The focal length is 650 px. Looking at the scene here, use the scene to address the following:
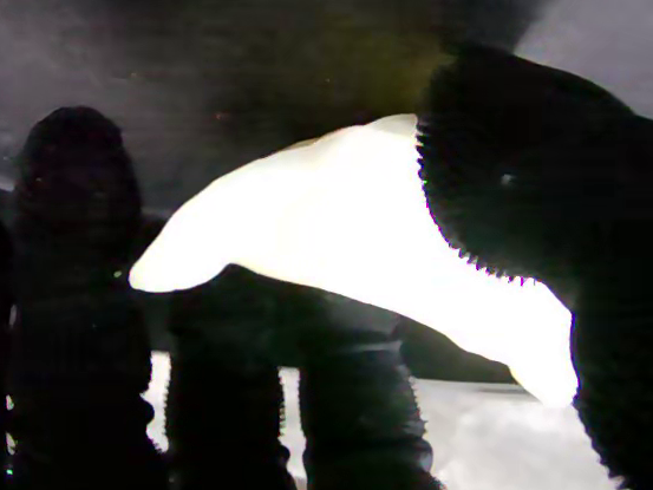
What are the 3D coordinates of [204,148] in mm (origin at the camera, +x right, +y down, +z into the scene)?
(-23, -18, 119)

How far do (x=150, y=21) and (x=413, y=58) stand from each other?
36 millimetres

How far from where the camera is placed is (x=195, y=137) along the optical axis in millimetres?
115

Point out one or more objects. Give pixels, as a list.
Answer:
- pale dumpling [347, 237]

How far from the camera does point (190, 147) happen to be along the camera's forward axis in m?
0.120

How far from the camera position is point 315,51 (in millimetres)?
88

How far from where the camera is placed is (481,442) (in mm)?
367

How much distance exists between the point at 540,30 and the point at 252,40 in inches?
1.45

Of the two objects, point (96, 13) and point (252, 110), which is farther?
point (252, 110)

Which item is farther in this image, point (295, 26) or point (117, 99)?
point (117, 99)

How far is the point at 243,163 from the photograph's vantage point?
12.4 centimetres

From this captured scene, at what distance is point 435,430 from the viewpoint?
370 mm

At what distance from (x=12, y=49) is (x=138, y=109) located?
0.023 meters

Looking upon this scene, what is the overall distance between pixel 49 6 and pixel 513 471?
1.125 ft

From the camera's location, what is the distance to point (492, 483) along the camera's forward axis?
35.7 centimetres

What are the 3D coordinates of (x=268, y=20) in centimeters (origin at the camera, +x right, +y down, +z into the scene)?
(-0.8, -2.9, 8.2)

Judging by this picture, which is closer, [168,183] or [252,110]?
[252,110]

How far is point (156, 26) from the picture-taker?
8.5cm
